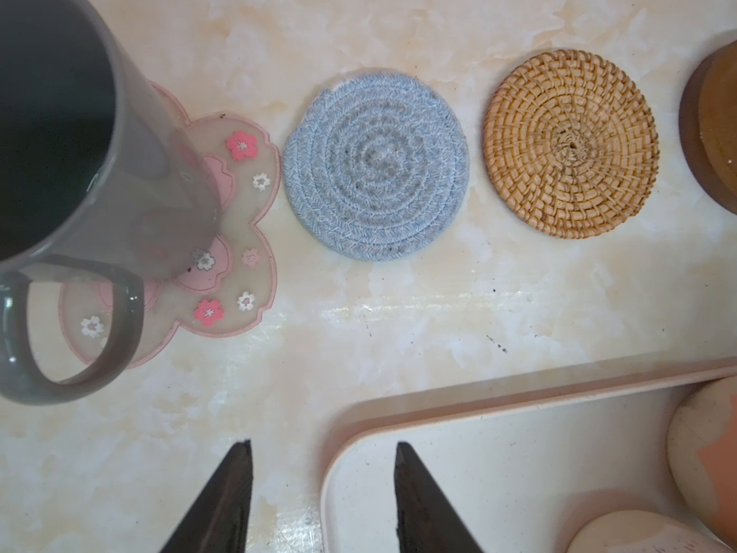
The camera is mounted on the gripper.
- From the camera's point of view, is the grey-blue coaster at [374, 165] more than 0.5 meters away?
(a) No (b) Yes
- a
- How far off is point [542, 76] from whoever took this picture?
(a) 0.76 meters (b) 0.12 meters (c) 0.41 meters (d) 0.22 meters
- d
- Tell me the distance from the viewpoint to the tray at [481, 401].
(a) 0.45 meters (b) 0.22 meters
- b
- Tell me how far it is between the grey-blue coaster at [374, 165] and point [104, 318].
(a) 0.51 meters (b) 0.87 meters (c) 0.29 meters (d) 0.17 meters
- d
- The tray at [481, 401] is how far from the pink flower coaster at [239, 220]?
(a) 0.09 meters (b) 0.17 meters (c) 0.31 meters (d) 0.59 meters
- b
- What distance is the pink flower coaster at [239, 220] from the camera at?
(a) 0.52 meters (b) 0.20 meters (c) 0.32 meters
- b
- Along the viewing direction, how far away is point [104, 318]?
(a) 0.18 meters (b) 0.09 meters (c) 0.37 meters
- a
